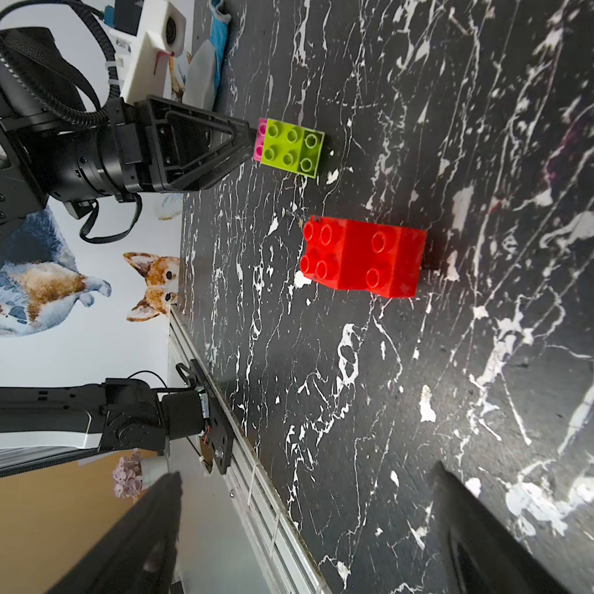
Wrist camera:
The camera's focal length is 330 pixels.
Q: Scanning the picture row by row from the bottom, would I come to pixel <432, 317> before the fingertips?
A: No.
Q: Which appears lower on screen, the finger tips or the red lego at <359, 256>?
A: The finger tips are lower in the image.
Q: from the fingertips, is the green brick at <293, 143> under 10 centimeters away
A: No
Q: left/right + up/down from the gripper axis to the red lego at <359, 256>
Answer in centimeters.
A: Go 2 centimeters right and 3 centimeters up.
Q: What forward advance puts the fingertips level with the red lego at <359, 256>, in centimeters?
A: Roughly 9 centimeters.
